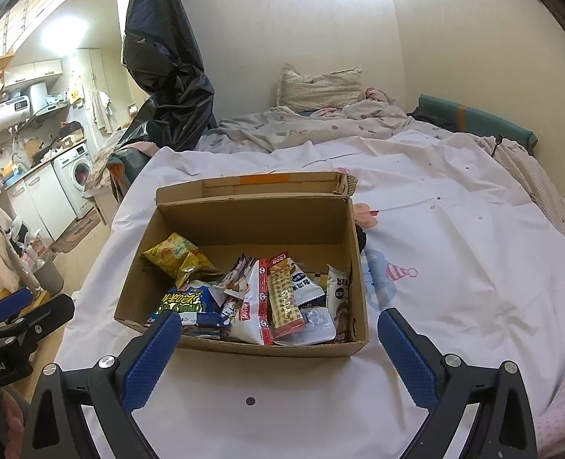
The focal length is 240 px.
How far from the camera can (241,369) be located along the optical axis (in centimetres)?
24.9

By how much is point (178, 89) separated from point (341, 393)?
47.25 inches

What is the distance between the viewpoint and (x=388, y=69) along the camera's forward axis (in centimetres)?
138.6

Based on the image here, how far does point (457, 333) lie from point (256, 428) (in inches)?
10.61

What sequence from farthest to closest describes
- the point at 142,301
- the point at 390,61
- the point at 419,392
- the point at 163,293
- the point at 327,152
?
the point at 390,61, the point at 327,152, the point at 163,293, the point at 142,301, the point at 419,392

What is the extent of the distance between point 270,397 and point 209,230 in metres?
0.255

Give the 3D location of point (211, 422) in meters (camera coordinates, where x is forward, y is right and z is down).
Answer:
(0.191, -0.079, 0.212)

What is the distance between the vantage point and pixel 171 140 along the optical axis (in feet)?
2.435

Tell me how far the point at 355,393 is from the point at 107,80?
395.9 cm

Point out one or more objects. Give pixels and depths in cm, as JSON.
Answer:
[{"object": "red-edged snack packet", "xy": [283, 291], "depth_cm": 26.1}, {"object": "cardboard box", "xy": [245, 348], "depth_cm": 21.3}]

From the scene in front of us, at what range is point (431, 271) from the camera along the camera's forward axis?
315 millimetres

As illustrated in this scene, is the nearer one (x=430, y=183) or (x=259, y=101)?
(x=430, y=183)

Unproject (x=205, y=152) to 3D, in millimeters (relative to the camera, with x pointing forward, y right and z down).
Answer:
(774, -265, -269)

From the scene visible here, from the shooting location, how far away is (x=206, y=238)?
0.381 metres

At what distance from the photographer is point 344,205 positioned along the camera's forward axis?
0.991 ft

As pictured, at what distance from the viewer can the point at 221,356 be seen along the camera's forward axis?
26.6cm

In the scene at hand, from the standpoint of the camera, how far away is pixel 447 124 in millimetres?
996
